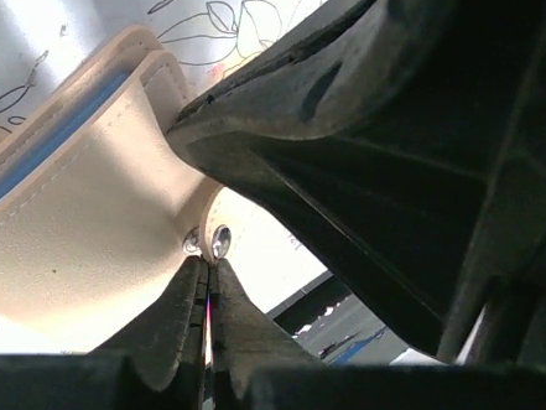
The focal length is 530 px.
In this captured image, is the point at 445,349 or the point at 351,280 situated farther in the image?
the point at 351,280

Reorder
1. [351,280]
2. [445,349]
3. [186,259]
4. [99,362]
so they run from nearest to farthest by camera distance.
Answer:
[99,362], [445,349], [351,280], [186,259]

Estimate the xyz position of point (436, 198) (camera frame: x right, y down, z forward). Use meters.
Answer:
(0.025, -0.001, 0.084)

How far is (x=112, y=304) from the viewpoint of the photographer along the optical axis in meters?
0.138

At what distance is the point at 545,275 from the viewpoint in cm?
5.7

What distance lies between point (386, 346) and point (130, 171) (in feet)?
0.910

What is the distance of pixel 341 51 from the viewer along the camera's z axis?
0.068 m

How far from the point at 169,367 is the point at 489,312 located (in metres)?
0.041

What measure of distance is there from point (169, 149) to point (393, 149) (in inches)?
3.03

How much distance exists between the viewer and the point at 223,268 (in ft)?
0.435

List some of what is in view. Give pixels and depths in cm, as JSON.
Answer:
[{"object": "tan card holder", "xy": [71, 219], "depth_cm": 11.5}]

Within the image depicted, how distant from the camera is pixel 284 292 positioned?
0.784 feet

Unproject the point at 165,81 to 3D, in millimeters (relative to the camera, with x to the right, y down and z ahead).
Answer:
(-26, -29, 123)

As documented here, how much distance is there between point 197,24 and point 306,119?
0.254 ft

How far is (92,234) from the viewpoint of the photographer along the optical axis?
12.0cm

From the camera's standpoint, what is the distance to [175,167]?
0.128 meters

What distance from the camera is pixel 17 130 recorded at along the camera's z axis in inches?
4.56
